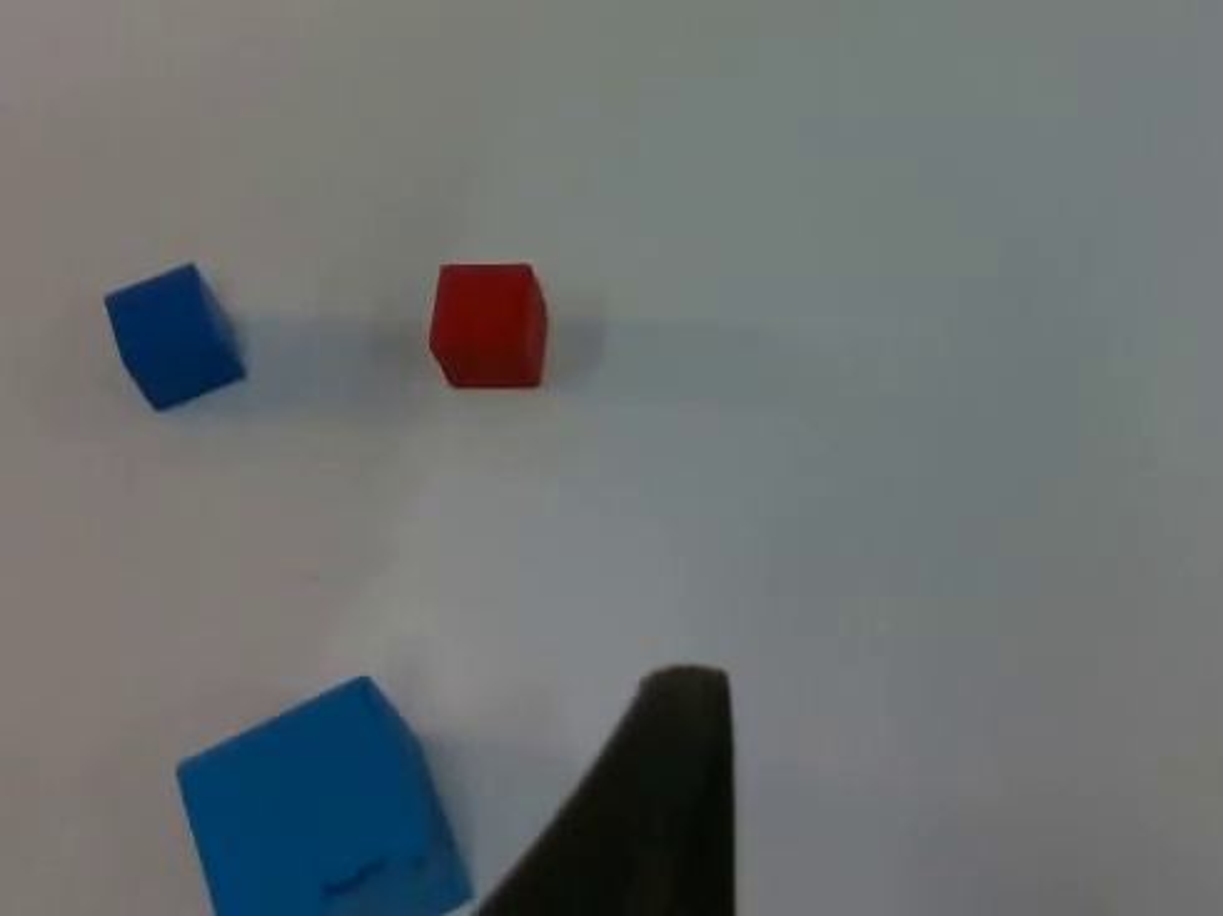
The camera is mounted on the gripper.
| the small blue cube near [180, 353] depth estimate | 18 inches |
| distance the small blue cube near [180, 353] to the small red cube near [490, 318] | 4 inches |
